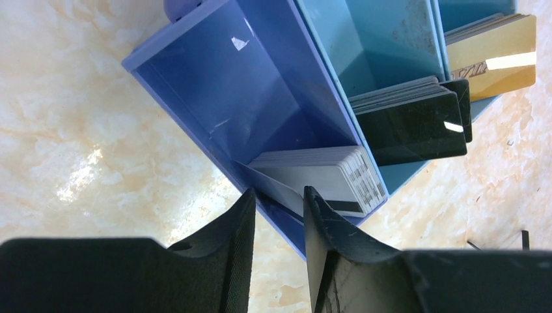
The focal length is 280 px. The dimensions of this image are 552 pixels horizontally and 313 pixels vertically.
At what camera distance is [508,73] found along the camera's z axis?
0.667 ft

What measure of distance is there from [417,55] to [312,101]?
0.254 ft

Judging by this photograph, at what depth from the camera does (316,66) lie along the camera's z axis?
0.479 feet

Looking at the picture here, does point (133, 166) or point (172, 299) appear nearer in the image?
point (172, 299)

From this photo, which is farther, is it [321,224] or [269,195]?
[269,195]

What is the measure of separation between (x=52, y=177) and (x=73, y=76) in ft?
0.211

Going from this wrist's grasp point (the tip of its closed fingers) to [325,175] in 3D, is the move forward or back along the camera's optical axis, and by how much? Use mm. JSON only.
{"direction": "forward", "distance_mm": 29}

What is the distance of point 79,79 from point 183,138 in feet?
0.226

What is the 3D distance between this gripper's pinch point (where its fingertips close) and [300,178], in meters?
0.046

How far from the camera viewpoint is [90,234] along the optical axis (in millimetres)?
194

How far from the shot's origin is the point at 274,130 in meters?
0.221

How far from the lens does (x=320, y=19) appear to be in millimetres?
207

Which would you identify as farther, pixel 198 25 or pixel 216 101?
pixel 216 101

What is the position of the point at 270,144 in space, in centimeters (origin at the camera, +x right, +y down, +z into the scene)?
(-0.8, -1.0, 22.4)

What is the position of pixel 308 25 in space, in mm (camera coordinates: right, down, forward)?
(13, -61, 132)

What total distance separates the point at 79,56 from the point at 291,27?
12.0cm

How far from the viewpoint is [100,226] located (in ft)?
0.639

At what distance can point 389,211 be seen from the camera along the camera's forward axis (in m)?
0.332

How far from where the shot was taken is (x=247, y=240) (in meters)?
0.127

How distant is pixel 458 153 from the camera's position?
19.3 cm

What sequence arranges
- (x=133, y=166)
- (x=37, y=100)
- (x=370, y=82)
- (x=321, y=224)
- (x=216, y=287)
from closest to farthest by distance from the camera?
(x=216, y=287), (x=321, y=224), (x=37, y=100), (x=133, y=166), (x=370, y=82)

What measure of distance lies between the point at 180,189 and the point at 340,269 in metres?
0.169

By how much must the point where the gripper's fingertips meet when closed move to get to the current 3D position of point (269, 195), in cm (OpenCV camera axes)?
(-0.8, 0.8, 4.9)

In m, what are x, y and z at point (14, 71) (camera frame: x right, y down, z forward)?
(-0.141, -0.045, 0.147)

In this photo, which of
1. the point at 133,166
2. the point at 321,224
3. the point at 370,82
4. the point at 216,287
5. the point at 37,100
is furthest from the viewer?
the point at 370,82

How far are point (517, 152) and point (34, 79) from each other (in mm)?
560

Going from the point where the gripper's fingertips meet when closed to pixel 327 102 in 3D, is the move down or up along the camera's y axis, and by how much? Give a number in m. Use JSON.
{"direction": "up", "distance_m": 0.051}
